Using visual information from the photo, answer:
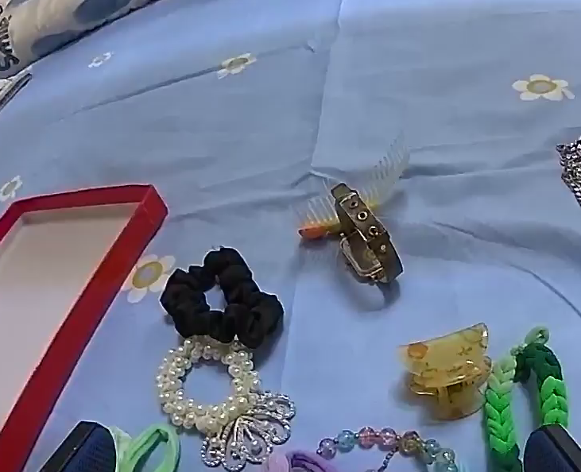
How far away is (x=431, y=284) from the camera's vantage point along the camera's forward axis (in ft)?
0.84

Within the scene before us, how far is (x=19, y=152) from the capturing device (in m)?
0.61

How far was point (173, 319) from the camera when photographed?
281 mm

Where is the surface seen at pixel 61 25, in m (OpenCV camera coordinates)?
(-0.484, -0.455, 0.888)

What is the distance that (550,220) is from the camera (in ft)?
0.83

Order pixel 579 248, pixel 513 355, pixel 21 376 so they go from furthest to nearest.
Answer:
1. pixel 21 376
2. pixel 579 248
3. pixel 513 355

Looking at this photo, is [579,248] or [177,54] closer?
[579,248]

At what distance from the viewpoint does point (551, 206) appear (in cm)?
26.9

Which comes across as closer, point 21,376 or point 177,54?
point 21,376

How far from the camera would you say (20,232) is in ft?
1.51

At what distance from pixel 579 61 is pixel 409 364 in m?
0.33

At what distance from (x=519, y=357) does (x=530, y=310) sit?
36 millimetres

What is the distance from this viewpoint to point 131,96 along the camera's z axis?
58.4 centimetres

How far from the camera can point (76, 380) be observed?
288mm

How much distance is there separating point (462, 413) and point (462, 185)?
15.5cm

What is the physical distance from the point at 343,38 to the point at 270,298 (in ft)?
1.13

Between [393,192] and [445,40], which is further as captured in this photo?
[445,40]

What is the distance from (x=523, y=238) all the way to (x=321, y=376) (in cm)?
13.4

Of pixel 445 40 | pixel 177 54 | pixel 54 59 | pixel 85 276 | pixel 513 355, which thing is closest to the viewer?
pixel 513 355

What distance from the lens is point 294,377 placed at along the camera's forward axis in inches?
9.52

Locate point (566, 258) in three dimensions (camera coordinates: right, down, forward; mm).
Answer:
(147, 9, 233)

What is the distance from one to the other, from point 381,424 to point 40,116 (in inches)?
27.32

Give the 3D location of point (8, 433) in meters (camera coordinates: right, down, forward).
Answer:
(-0.171, 0.112, 0.239)
